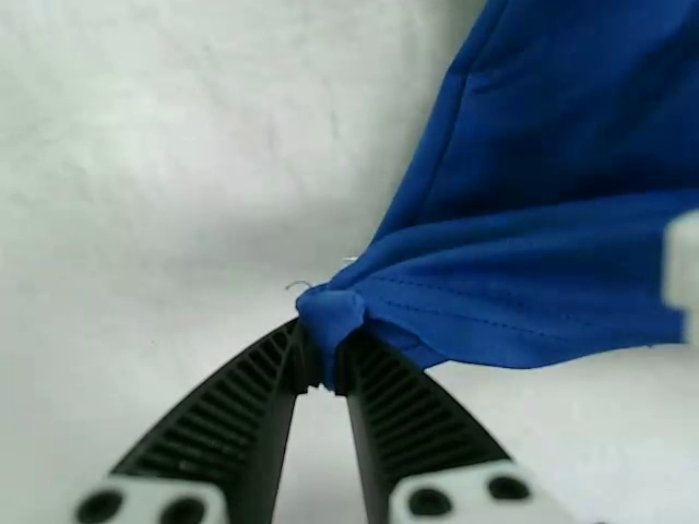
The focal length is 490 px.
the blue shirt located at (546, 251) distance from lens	144 mm
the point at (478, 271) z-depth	147 mm
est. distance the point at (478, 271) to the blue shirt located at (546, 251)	20 mm
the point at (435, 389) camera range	102 mm
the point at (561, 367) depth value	178 mm
